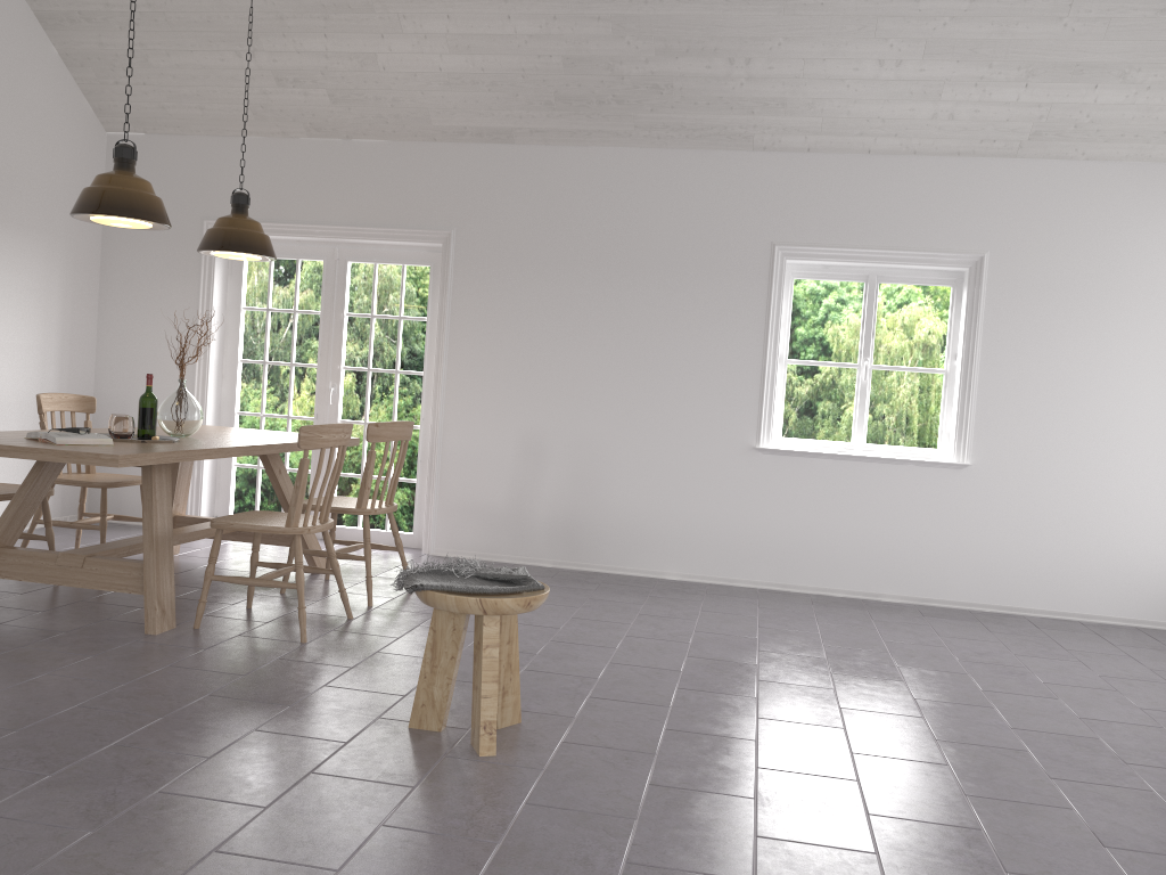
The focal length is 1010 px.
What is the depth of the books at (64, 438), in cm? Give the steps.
Endpoints: (26, 435), (113, 441)
Physical span ≈ 36.6 cm
Span in pixels = √((113 − 26)² + (441 − 435)²) = 87 px
Distance from the camera = focal length × physical span ÷ span in pixels = 1010 × 36.6 ÷ 87 = 424.9 cm
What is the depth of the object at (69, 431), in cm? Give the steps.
Endpoints: (52, 429), (91, 431)
Physical span ≈ 16.2 cm
Span in pixels = √((91 − 52)² + (431 − 429)²) = 39 px
Distance from the camera = focal length × physical span ÷ span in pixels = 1010 × 16.2 ÷ 39 = 419.5 cm
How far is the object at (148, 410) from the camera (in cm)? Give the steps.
Endpoints: (149, 373), (146, 440)
Physical span ≈ 30.8 cm
Span in pixels = √((149 − 146)² + (440 − 373)²) = 67 px
Distance from the camera = focal length × physical span ÷ span in pixels = 1010 × 30.8 ÷ 67 = 464.3 cm
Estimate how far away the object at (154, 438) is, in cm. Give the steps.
Endpoints: (96, 436), (179, 441)
Physical span ≈ 37.8 cm
Span in pixels = √((179 − 96)² + (441 − 436)²) = 83 px
Distance from the camera = focal length × physical span ÷ span in pixels = 1010 × 37.8 ÷ 83 = 460.0 cm
